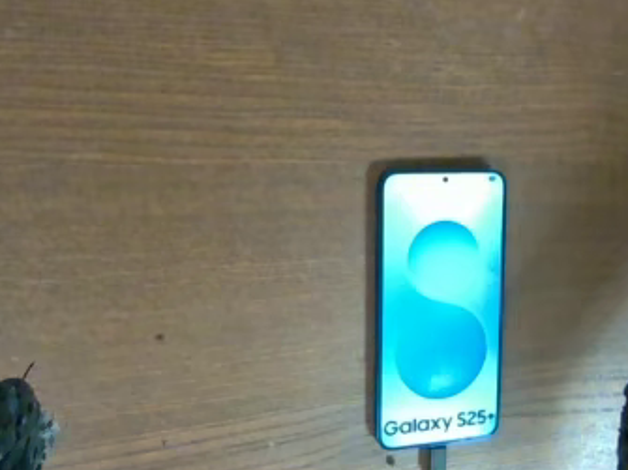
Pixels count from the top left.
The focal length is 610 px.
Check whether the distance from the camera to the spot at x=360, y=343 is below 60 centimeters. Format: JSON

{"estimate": true}

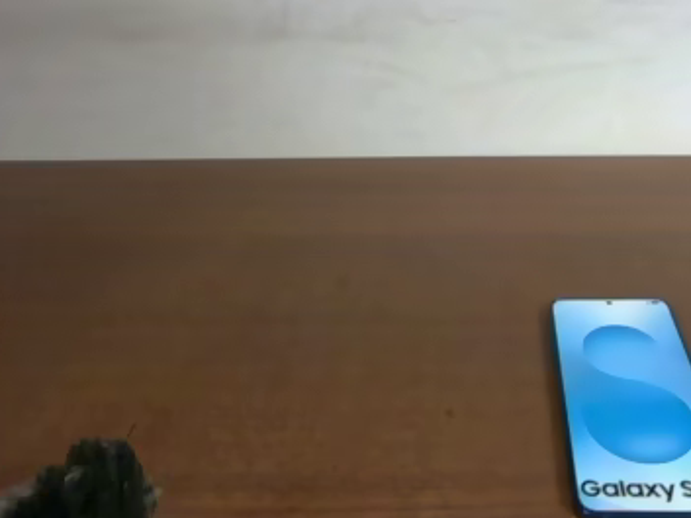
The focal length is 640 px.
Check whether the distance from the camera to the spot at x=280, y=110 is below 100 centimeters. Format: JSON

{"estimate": true}

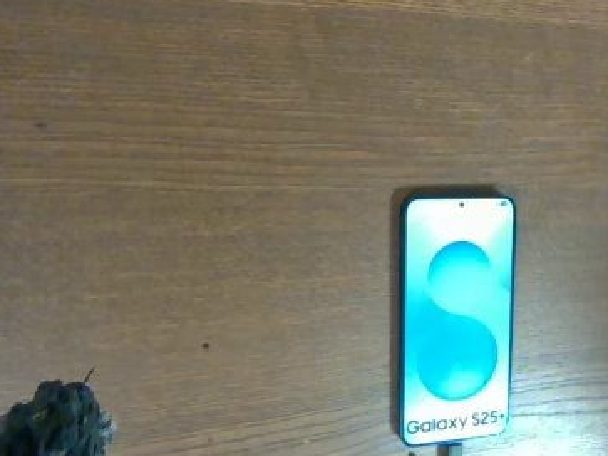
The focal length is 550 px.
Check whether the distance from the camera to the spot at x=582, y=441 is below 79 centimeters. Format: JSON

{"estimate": true}

